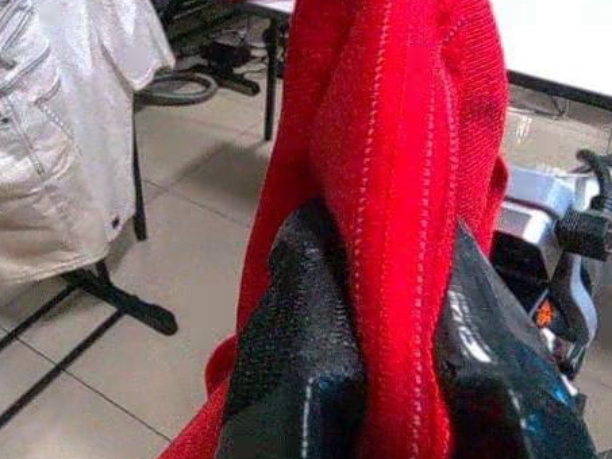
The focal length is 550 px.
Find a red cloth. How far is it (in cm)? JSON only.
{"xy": [391, 132], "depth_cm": 6.3}
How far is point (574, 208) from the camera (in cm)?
26.4
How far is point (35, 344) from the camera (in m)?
1.08
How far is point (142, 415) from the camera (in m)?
0.98
